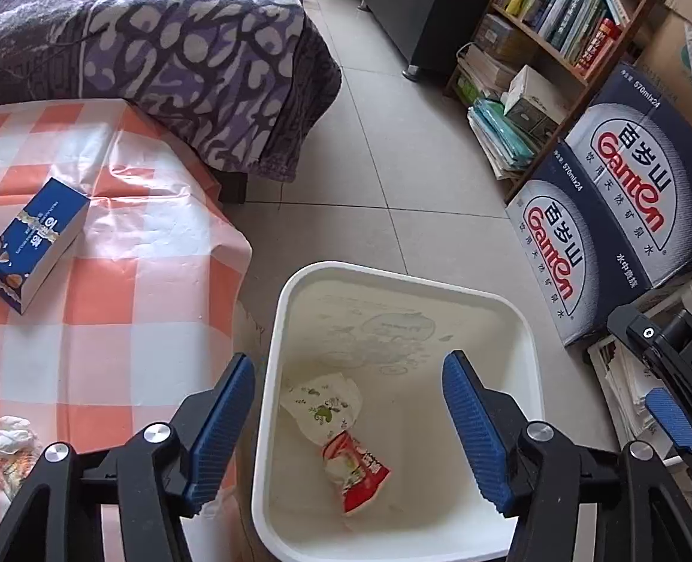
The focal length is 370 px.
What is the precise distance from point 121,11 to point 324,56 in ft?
0.914

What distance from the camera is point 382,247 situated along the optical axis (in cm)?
65.6

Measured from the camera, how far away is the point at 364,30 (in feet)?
4.028

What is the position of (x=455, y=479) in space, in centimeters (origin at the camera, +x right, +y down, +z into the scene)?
(11.6, 21.5, 34.5)

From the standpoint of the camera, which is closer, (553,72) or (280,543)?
(280,543)

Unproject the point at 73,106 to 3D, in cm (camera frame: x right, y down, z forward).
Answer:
(-31.6, -19.8, 30.5)

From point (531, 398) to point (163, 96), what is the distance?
1.641 ft

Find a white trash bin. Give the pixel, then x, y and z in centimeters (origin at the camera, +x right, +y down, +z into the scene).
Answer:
(390, 280), at (3.6, 0.0, 29.3)

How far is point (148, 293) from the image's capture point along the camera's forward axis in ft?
0.764

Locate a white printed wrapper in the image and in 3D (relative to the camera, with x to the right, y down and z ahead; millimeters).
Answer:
(324,405), at (-27, 158, 449)

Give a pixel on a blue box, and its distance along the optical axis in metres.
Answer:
(36,244), 0.201 metres

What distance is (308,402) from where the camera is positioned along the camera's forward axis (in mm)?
444

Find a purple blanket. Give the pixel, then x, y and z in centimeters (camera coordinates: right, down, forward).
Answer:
(117,28), at (-27.3, -29.6, 29.7)

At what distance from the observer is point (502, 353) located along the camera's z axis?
12.66 inches

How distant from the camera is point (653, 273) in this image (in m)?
0.462

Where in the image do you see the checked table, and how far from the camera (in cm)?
(87, 328), 20.5 cm

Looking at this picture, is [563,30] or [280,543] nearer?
[280,543]

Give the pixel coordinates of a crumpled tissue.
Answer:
[12,438]

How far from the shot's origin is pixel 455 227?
0.736 meters

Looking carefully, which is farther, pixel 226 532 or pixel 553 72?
pixel 553 72

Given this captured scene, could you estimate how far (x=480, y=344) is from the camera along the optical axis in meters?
0.347

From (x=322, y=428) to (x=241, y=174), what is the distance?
1.296ft

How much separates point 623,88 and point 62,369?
2.786 feet
